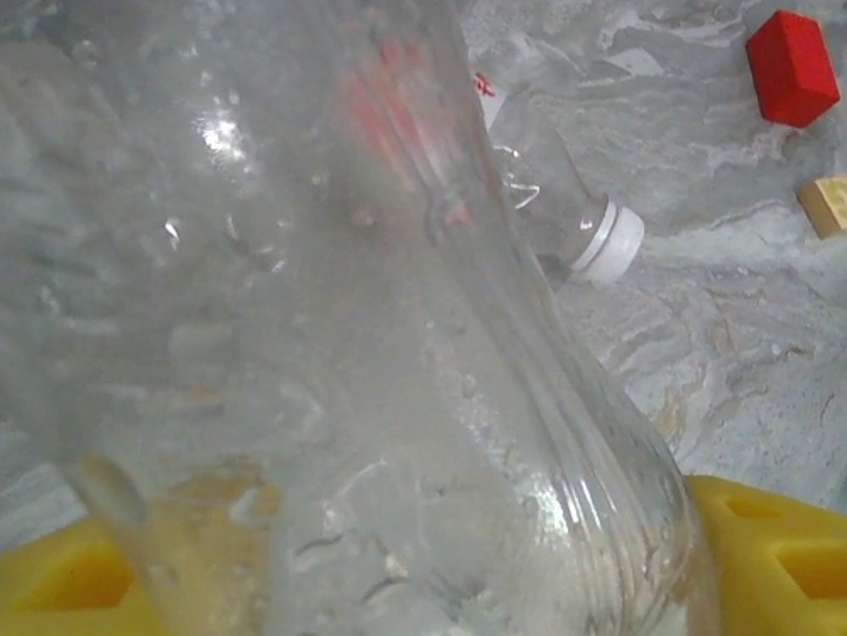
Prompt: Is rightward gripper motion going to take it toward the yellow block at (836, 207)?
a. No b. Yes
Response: b

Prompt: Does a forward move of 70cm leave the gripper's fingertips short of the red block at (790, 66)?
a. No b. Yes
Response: a

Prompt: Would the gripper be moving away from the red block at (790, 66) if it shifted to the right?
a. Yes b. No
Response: b

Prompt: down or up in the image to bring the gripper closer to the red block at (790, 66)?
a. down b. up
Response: b

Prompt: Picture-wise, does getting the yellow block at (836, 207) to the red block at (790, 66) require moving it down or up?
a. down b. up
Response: b

